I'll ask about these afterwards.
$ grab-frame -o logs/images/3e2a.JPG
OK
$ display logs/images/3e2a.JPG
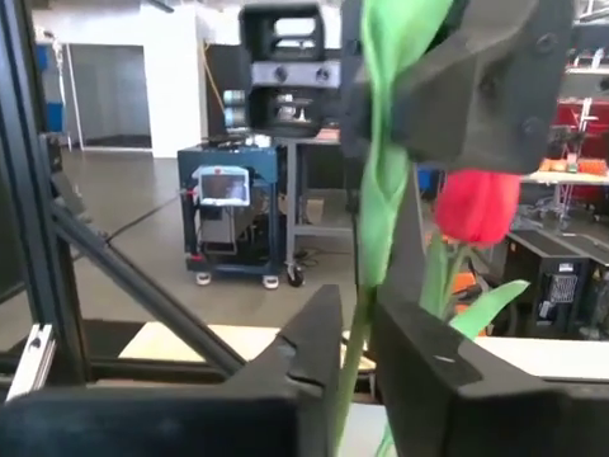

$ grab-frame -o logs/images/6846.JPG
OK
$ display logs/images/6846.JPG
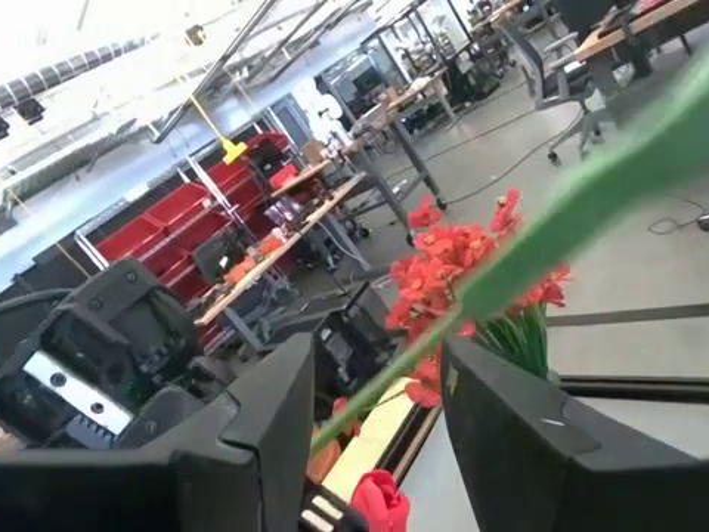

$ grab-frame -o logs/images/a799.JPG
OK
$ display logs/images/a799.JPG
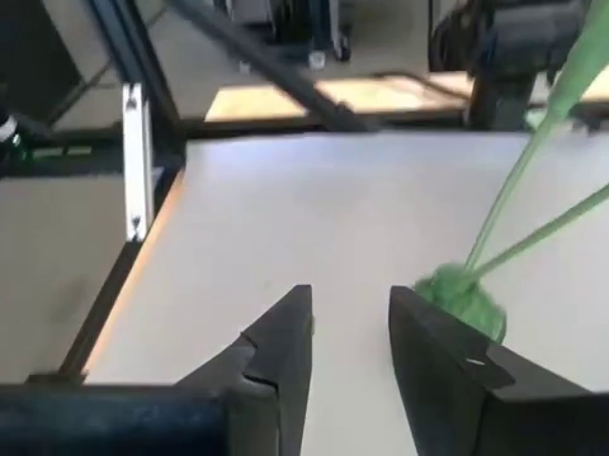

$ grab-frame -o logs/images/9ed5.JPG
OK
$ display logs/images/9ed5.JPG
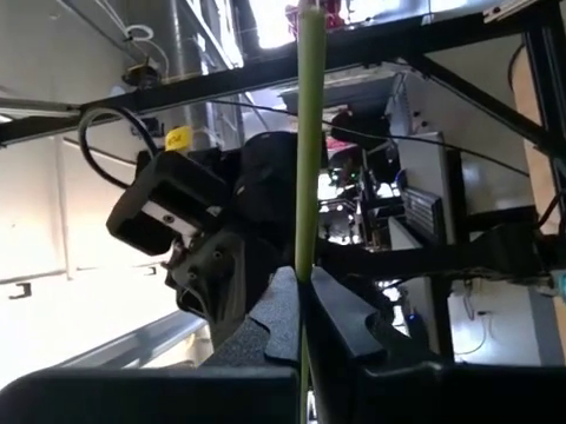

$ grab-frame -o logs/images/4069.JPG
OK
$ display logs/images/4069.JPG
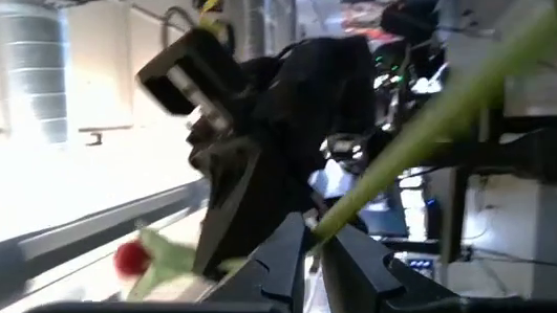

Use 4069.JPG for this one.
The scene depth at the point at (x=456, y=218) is 3.6 feet.
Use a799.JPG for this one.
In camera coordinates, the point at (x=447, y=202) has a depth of 1.2 feet.
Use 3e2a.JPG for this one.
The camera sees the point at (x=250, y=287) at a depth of 8.5 feet.
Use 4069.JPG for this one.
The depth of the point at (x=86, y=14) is 7.9 feet.
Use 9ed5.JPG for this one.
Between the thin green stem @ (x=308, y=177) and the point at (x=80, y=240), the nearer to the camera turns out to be the thin green stem @ (x=308, y=177).
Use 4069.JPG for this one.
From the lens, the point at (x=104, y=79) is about 8.3 feet away.
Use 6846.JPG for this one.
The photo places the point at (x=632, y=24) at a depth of 6.9 feet.
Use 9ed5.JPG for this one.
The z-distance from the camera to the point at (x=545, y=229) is 2.1 feet.
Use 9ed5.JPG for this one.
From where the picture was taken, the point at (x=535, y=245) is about 1.9 feet away.
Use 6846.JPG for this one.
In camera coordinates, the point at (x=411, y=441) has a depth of 2.3 feet.
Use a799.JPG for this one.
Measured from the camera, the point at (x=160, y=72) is 1.3 feet away.
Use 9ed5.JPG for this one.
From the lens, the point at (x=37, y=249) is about 7.8 feet away.
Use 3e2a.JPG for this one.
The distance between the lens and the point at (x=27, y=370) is 1.3 feet.
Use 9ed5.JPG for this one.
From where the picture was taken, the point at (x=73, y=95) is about 10.2 feet away.
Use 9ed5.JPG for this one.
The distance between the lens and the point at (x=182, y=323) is 8.8 feet.
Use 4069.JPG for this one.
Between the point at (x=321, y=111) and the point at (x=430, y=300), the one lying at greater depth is the point at (x=321, y=111).
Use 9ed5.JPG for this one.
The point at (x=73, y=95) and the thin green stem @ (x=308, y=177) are 11.8 feet apart.
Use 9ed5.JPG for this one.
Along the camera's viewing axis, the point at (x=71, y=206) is 9.0 feet out.
